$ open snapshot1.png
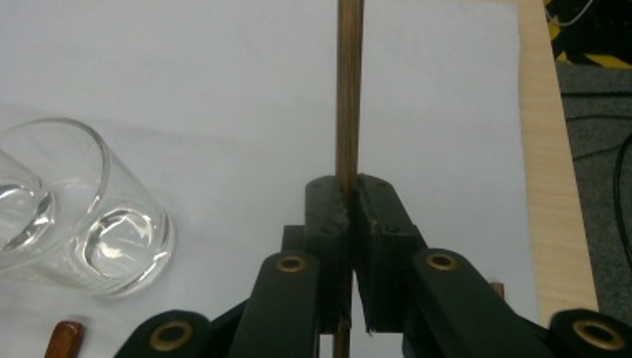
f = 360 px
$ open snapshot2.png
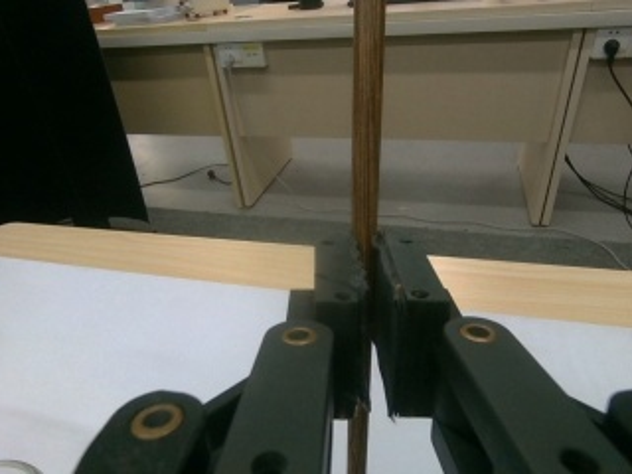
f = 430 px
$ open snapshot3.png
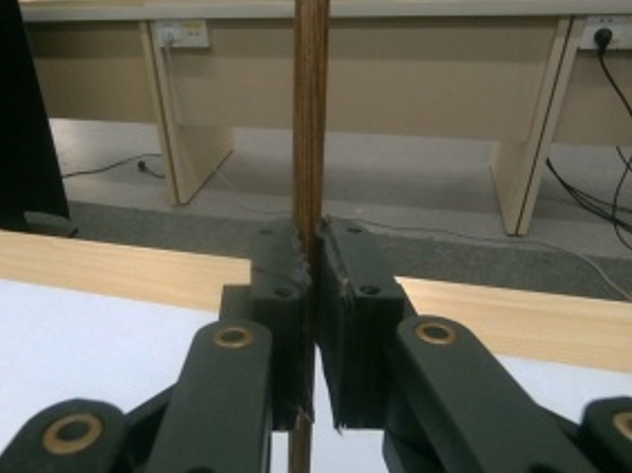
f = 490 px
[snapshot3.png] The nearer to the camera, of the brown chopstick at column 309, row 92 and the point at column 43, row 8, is the brown chopstick at column 309, row 92.
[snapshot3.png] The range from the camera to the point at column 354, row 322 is 7.7 centimetres.
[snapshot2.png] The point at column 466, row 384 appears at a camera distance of 6.1 centimetres.
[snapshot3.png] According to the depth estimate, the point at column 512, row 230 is 168.8 centimetres from the camera.
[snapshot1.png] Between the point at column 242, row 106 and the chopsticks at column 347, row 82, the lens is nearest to the chopsticks at column 347, row 82.
